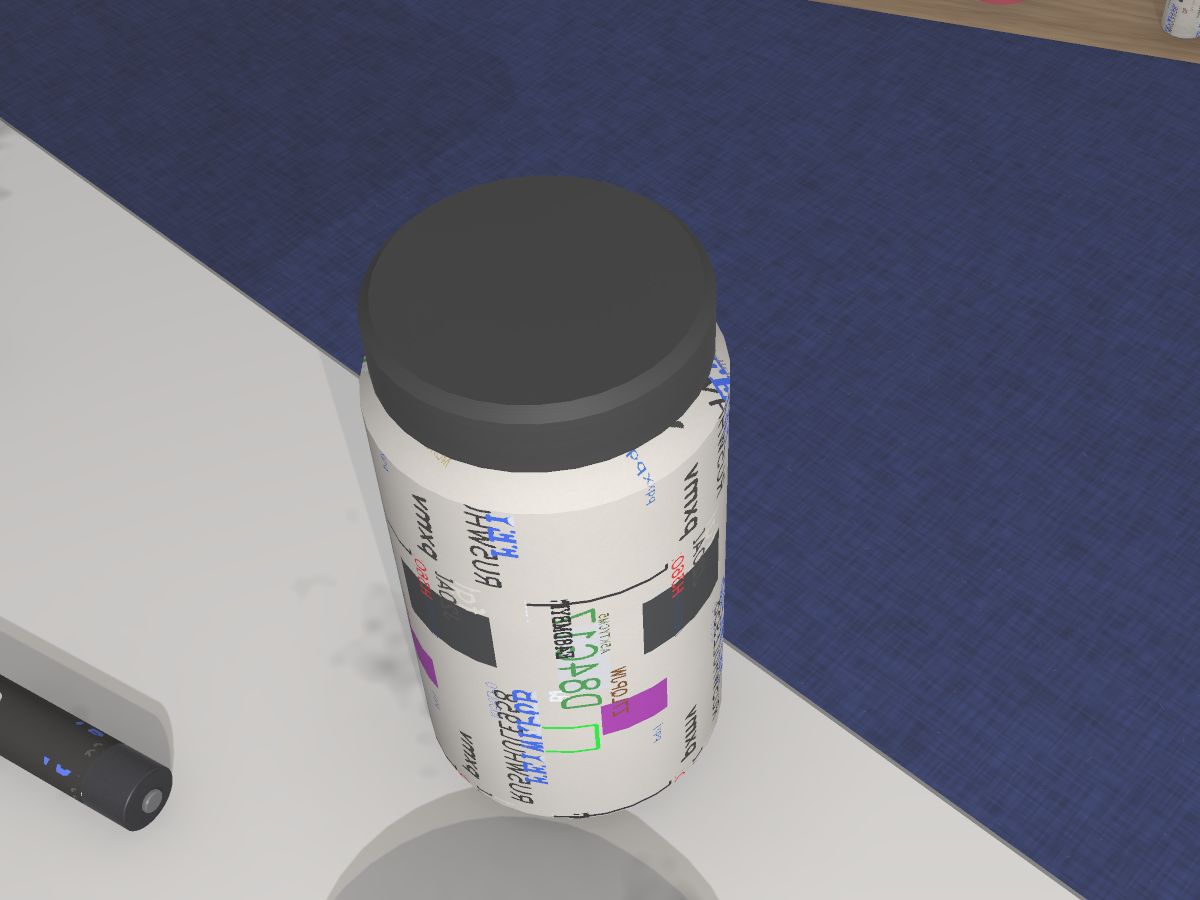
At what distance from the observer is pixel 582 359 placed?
0.244 meters

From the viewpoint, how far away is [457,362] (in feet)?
0.803

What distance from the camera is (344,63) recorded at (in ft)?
6.599

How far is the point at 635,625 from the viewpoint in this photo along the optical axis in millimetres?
278

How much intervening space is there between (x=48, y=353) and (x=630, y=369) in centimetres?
23.8

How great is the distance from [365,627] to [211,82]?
1760mm

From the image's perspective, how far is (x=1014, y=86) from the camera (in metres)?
1.923

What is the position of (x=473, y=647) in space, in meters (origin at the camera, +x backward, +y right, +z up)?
(-0.284, -0.022, -0.035)

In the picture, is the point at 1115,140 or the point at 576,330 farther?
the point at 1115,140

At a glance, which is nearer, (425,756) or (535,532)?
(535,532)

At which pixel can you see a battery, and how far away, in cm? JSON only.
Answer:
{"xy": [80, 759], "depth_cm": 32.7}

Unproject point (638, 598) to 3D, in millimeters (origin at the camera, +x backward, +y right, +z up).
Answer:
(-273, 7, -25)

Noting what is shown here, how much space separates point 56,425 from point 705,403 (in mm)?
214

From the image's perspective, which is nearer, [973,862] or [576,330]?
[576,330]

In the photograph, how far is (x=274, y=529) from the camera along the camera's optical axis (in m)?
0.383

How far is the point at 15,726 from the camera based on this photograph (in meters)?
0.333

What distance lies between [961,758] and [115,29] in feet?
4.704

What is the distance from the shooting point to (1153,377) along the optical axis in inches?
63.05
